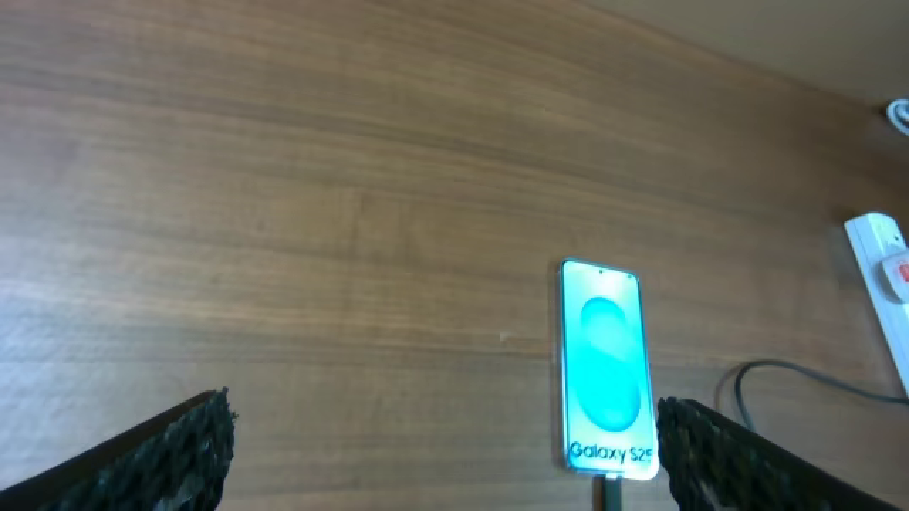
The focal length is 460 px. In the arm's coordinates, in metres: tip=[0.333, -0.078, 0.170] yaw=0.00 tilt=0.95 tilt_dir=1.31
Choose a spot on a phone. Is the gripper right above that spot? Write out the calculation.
Phone: at (607, 402)
Going straight down, the gripper lands at: (339, 454)
Gap right in the image ~ 0.177 m
Gap up in the image ~ 0.037 m
Image right, in the arm's axes = (cos(yaw), sin(yaw)) = (cos(0.00), sin(0.00)) = (1.000, 0.000)
Image up, in the arm's axes = (-sin(yaw), cos(yaw)) = (0.000, 1.000)
Move = gap right * image right + gap up * image up = 0.177 * (1.000, 0.000) + 0.037 * (0.000, 1.000) = (0.177, 0.037) m
New position = tip + move = (0.333, -0.078) + (0.177, 0.037) = (0.510, -0.041) m
Length of the move = sqrt(0.177**2 + 0.037**2) = 0.181 m
Lined up (within 0.02 m)? 0.181 >= 0.02, so no
